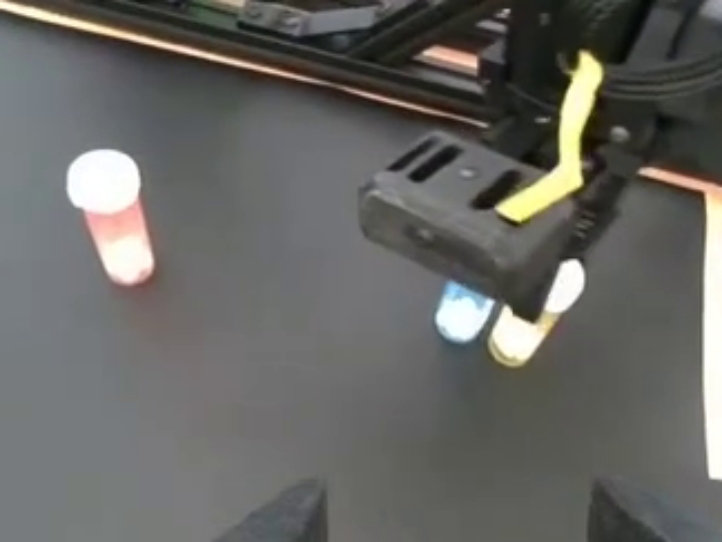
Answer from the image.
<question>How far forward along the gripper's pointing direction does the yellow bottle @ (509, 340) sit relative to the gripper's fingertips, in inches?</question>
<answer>about 8.7 in</answer>
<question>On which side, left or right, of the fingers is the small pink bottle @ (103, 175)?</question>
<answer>left</answer>
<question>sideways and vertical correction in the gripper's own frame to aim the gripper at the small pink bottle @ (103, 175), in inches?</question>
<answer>left by 4.9 in; up by 1.4 in</answer>
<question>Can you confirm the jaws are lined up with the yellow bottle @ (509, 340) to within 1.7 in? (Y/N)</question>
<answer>N</answer>
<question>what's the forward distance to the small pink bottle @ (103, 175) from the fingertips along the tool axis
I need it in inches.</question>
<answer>about 7.7 in</answer>
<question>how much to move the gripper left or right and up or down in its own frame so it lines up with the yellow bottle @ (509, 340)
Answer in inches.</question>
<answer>right by 1.6 in; down by 1.6 in</answer>
